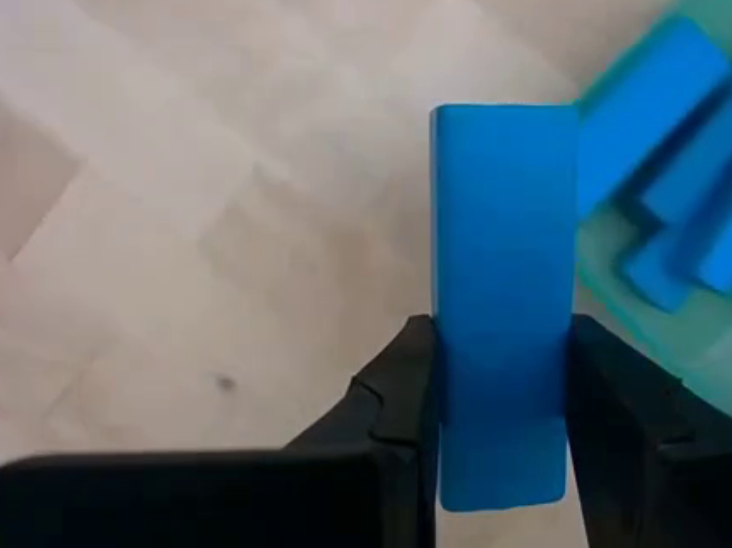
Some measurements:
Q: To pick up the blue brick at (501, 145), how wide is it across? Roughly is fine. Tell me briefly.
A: About 22 mm, judging by the image.
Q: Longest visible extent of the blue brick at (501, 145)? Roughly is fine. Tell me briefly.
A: Estimated 68 mm.
